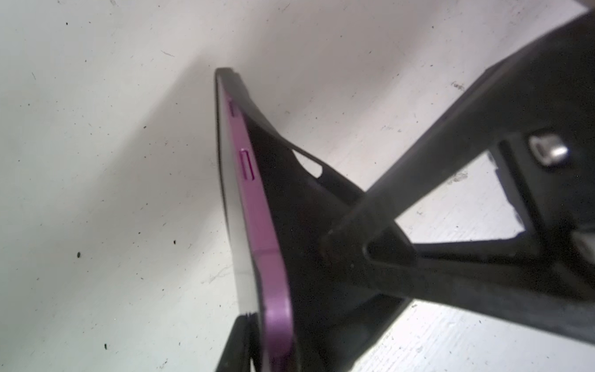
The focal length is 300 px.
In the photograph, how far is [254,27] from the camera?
220 millimetres

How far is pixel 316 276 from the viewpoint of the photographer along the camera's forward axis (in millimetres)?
104

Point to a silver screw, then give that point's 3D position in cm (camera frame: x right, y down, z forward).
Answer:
[547,150], at (5.5, -0.8, 7.1)

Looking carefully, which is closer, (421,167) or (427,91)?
(421,167)

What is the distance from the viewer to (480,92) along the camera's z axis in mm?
76

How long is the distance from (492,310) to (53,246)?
25.5 centimetres

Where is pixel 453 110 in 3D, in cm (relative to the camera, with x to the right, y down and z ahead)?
(4.2, -2.0, 8.5)

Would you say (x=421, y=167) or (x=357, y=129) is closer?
(x=421, y=167)

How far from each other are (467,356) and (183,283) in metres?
0.196

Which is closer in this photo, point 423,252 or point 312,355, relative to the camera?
point 312,355

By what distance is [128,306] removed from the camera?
204 millimetres

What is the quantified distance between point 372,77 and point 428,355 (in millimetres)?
184

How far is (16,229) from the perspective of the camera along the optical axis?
0.201 m

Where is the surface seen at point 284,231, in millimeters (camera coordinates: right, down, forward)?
(-5, 14, 102)

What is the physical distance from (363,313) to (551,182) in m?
0.065

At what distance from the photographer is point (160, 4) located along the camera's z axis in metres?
0.216

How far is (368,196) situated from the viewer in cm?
9.2

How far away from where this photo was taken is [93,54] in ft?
0.692
